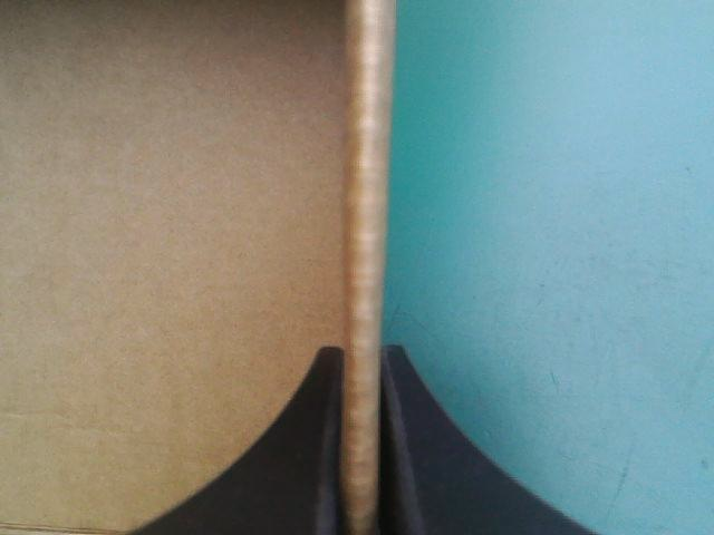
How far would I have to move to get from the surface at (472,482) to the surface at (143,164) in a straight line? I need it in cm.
13.6 cm

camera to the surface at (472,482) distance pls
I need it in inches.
2.8 in

